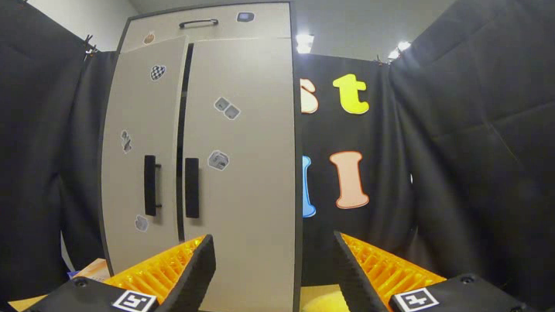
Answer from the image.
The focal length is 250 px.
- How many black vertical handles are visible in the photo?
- Two handles
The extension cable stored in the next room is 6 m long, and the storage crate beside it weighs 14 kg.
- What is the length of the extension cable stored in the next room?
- The extension cable is 6 m long.
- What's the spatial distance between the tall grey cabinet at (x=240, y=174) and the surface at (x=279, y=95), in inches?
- 8.3 inches
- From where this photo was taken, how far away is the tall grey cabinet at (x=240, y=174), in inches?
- 19.4 inches
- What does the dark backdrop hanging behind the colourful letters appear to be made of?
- Fabric
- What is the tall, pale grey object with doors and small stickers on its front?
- Cabinet
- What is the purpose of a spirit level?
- A spirit level is used to check whether a surface is horizontal or vertical.
